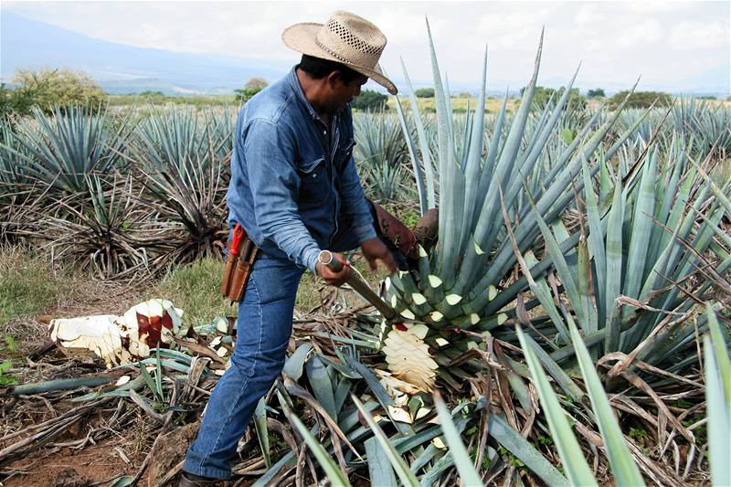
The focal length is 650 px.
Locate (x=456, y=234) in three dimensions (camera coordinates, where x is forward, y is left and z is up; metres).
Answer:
(2.73, -0.38, 0.04)

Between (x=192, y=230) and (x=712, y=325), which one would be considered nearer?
(x=712, y=325)

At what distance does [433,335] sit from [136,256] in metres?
3.64

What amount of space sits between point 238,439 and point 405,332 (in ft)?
2.66

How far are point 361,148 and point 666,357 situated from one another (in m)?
6.34

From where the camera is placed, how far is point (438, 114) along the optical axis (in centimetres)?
267

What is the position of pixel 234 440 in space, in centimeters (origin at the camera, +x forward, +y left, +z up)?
(243, 49, -74)

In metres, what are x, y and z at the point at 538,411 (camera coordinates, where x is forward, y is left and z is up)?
(2.48, -0.66, -0.64)

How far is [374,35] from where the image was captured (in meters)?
2.35

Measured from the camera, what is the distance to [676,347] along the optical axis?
2654 millimetres

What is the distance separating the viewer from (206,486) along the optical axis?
8.05 ft

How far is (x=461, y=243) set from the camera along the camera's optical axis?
9.09ft

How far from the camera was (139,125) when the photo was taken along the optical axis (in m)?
7.07

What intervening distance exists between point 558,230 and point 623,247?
29cm

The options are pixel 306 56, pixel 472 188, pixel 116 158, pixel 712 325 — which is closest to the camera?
pixel 712 325

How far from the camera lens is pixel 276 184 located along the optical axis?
2.21 meters

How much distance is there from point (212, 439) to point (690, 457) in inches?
68.2

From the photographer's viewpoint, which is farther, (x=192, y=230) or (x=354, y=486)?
(x=192, y=230)

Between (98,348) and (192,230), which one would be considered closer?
(98,348)

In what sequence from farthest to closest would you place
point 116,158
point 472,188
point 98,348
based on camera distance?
point 116,158, point 98,348, point 472,188

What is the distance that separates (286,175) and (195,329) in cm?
181

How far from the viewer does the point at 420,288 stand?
2.80 m

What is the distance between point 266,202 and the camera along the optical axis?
221 centimetres
